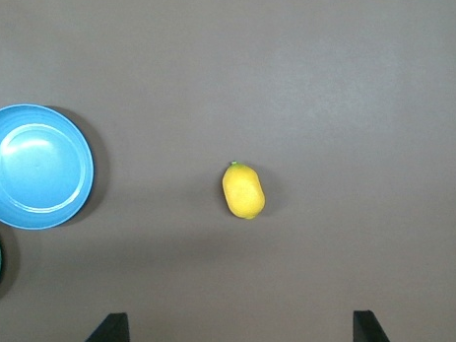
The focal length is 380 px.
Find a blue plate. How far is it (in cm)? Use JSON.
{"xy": [30, 167], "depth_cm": 60.7}
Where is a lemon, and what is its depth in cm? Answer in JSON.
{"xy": [243, 193], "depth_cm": 57.2}
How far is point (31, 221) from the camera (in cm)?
60.8
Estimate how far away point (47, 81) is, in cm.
60.1
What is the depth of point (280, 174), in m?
0.628
